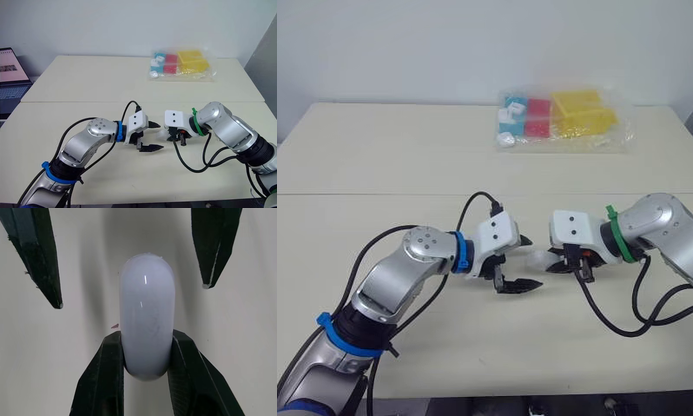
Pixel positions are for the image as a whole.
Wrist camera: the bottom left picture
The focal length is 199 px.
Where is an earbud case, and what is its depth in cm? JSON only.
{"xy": [146, 311], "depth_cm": 6.8}
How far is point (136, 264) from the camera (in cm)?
7.2
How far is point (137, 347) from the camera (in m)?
0.072
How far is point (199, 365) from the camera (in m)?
0.066
